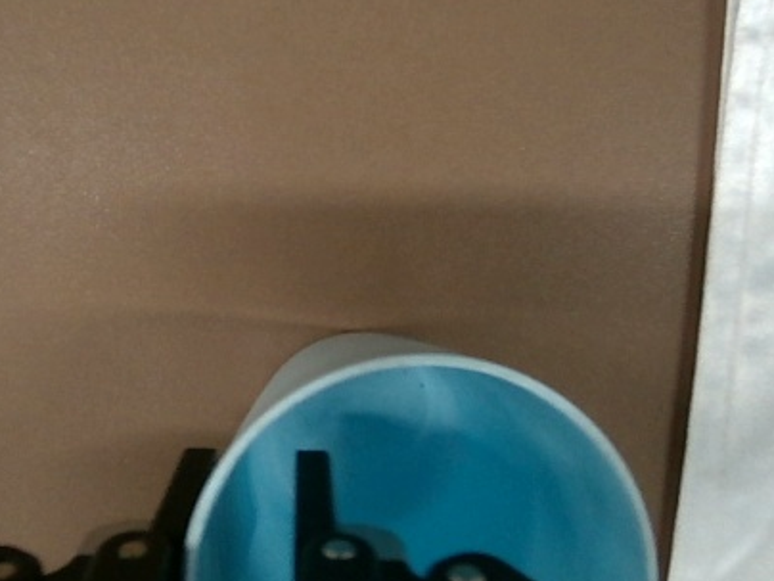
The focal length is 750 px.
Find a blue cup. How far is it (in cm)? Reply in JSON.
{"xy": [458, 455], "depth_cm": 18.9}
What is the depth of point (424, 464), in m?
0.193
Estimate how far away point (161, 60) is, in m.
0.195
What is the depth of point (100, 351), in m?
0.196
